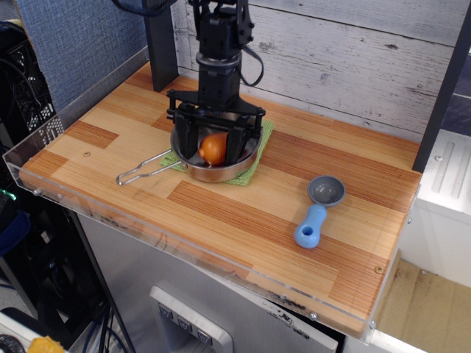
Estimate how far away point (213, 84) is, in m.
0.414
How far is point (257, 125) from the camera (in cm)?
43.1
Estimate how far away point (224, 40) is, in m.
0.388
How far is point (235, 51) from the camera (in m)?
0.412
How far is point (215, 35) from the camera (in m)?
0.388
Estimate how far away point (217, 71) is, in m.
0.405
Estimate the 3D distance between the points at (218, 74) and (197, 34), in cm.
4.0
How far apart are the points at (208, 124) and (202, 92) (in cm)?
3.7
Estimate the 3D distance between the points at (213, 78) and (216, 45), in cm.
3.1
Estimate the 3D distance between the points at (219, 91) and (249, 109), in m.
0.033
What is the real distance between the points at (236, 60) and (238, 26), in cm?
3.2
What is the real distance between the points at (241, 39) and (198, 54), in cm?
4.4
